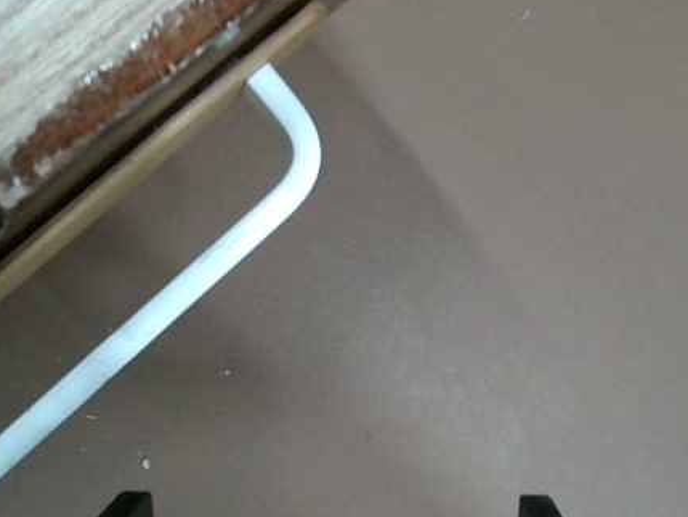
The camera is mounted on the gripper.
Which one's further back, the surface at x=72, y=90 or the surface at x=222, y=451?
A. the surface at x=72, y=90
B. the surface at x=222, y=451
B.
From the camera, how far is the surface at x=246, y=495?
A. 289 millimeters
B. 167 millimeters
A.
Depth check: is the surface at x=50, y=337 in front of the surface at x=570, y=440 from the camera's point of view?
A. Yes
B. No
A.
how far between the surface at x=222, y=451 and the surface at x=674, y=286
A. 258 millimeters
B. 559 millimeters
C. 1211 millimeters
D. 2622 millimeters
A.
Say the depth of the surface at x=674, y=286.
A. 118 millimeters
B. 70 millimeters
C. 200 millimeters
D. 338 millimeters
D.
